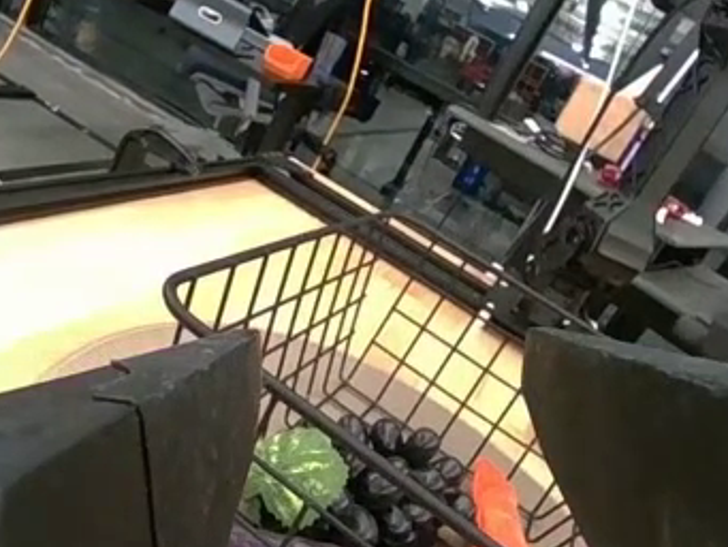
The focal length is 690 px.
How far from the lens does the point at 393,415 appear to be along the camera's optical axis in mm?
538

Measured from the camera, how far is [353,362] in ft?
1.911

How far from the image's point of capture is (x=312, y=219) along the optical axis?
0.849 meters

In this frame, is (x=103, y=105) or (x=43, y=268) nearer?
(x=43, y=268)

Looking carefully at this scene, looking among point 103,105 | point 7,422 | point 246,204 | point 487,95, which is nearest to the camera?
point 7,422

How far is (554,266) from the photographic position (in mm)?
756

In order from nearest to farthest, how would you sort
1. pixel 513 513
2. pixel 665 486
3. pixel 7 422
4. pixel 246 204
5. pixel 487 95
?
pixel 7 422
pixel 665 486
pixel 513 513
pixel 246 204
pixel 487 95

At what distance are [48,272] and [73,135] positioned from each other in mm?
2544

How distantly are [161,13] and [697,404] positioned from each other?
7.016 feet

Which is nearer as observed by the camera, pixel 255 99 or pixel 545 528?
pixel 545 528

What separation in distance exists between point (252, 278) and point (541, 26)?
84.9 cm

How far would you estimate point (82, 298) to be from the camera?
46.0cm

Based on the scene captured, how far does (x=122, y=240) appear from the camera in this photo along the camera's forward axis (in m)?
0.562

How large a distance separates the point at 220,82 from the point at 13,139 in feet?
2.699

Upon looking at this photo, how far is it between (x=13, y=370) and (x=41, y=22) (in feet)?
12.148

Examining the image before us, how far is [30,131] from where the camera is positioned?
2.587 metres

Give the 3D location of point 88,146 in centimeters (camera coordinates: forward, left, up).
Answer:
(273.7, 112.5, 51.8)

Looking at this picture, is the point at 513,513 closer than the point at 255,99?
Yes

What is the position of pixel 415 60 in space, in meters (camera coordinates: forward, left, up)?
(3.073, -0.224, 0.951)

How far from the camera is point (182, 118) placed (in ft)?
11.067

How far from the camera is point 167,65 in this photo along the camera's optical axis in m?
3.328

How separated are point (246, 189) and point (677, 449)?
78.4 cm

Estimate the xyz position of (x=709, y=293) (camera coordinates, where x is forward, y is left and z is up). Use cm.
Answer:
(125.4, -60.9, -3.5)
